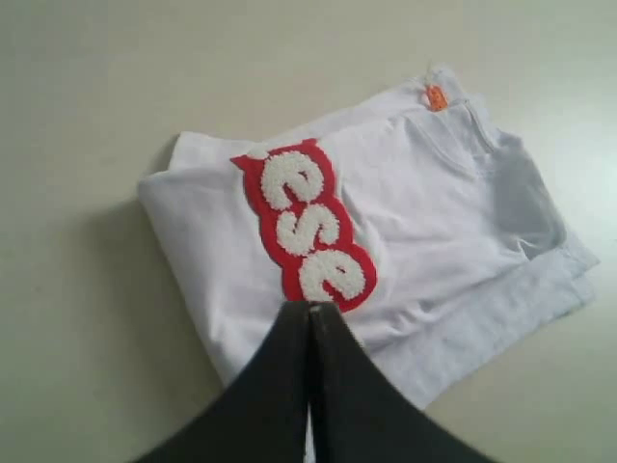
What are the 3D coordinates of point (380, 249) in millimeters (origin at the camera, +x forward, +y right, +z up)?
(347, 54, -29)

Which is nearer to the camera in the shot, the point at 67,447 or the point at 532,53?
the point at 67,447

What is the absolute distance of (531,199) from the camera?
397 mm

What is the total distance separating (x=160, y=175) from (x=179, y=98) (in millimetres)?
99

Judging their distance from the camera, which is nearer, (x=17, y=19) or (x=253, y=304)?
(x=253, y=304)

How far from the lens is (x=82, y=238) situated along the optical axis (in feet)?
1.064

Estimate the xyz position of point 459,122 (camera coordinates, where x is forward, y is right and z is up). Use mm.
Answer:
(420, 134, 77)

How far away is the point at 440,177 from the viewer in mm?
400

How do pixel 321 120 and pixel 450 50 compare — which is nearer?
pixel 321 120

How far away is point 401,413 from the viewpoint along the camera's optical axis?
71 mm

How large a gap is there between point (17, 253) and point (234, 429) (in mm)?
302

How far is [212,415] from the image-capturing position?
0.228 ft

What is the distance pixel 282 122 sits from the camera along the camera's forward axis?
40.7 centimetres

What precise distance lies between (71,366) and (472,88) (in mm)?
427

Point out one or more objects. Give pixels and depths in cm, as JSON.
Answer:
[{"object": "shirt", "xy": [434, 222], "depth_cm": 37.9}]

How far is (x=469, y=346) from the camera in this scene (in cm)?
35.6

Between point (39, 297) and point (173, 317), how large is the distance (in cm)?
8.3

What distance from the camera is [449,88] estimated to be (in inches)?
18.57
